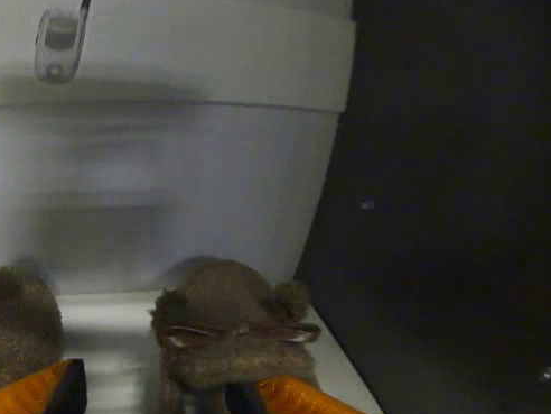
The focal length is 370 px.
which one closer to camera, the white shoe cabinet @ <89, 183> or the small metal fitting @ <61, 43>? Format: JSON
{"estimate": "small metal fitting"}
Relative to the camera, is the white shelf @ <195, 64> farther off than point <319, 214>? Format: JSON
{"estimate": false}
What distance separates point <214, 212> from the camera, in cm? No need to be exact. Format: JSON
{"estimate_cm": 23}
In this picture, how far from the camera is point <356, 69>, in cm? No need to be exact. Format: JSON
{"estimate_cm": 21}
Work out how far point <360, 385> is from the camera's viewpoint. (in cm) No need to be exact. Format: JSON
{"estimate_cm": 20}
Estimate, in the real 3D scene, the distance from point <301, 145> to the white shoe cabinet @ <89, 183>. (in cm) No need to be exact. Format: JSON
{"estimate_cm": 13}
